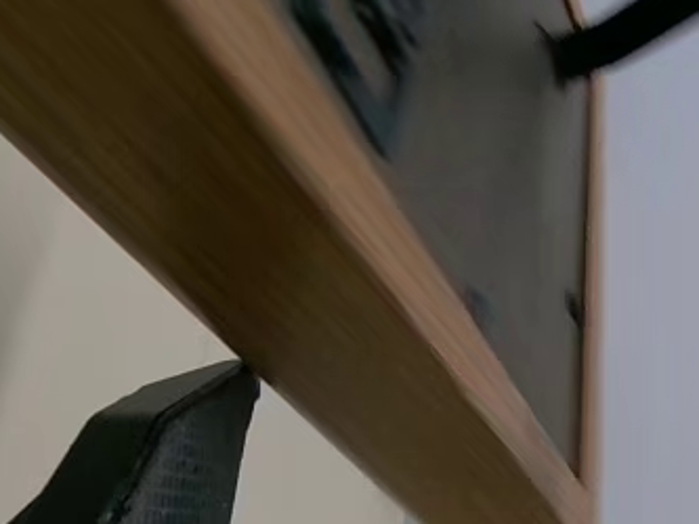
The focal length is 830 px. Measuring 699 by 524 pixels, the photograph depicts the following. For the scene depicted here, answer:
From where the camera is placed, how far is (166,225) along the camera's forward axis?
8.3 cm

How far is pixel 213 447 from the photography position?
0.082 m

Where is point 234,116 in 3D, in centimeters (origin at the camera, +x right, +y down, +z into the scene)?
(-0.9, -1.2, 7.2)

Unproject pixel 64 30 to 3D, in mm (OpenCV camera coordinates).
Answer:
(-22, -18, 70)

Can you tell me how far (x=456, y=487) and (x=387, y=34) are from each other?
0.060m

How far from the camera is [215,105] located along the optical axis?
0.233 feet

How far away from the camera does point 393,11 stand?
4.06 inches

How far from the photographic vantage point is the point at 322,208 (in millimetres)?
77

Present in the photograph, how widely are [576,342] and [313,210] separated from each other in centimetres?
9.1

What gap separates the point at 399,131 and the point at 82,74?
0.037m

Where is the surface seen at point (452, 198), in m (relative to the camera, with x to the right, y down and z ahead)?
(0.014, -0.008, 0.108)

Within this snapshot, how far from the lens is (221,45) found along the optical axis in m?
0.068

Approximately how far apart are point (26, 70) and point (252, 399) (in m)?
0.045

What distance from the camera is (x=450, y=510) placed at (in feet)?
0.381

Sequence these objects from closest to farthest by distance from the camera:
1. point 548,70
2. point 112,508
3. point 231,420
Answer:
point 112,508, point 231,420, point 548,70

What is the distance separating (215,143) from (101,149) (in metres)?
0.011

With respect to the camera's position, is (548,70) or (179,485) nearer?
(179,485)

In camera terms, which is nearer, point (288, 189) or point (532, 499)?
point (288, 189)

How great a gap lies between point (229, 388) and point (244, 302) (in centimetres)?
1.0

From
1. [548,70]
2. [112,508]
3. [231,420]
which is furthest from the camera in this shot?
[548,70]

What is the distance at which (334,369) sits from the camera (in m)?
0.095

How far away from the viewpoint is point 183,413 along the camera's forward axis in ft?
0.253

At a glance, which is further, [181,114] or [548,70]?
[548,70]
